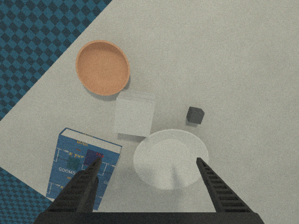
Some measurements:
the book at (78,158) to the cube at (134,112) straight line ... 17 cm
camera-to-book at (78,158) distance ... 33 cm
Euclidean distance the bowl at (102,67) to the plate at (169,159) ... 23 cm
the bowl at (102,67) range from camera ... 28 cm
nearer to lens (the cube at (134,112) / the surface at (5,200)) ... the cube at (134,112)
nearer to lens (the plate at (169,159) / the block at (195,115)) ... the block
